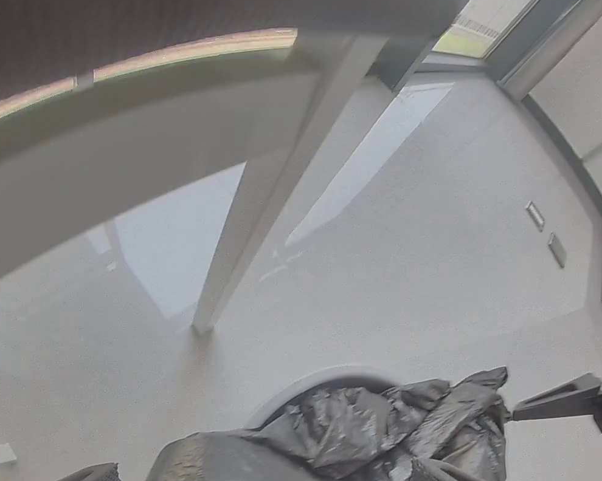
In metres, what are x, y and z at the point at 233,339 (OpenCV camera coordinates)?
(-0.098, 0.143, 0.435)

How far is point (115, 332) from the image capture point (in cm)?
36.9

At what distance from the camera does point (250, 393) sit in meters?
0.405

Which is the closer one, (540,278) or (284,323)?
(284,323)

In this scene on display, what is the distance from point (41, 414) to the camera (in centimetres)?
27.2

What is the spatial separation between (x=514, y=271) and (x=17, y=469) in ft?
3.953

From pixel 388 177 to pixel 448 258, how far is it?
0.243 meters

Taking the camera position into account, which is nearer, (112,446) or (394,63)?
(112,446)

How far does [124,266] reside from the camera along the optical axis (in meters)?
0.422

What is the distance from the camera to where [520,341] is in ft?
2.400

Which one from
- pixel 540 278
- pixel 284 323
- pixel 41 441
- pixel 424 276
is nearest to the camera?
pixel 41 441

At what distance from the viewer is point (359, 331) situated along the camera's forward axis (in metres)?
0.531

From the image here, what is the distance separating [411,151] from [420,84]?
536mm

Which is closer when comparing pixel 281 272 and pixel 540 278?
pixel 281 272

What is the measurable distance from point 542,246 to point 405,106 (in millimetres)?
716

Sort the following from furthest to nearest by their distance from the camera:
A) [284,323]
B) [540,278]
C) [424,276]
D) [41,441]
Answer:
[540,278], [424,276], [284,323], [41,441]

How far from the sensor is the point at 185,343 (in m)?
0.403

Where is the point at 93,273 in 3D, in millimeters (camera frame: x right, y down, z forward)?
(-300, 37, 397)

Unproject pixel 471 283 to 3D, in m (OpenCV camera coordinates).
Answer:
(0.425, 0.090, 0.738)

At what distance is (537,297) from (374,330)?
707 millimetres

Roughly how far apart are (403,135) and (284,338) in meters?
0.744

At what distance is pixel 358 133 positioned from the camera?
83.6 cm

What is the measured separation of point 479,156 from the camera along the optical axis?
1.137m
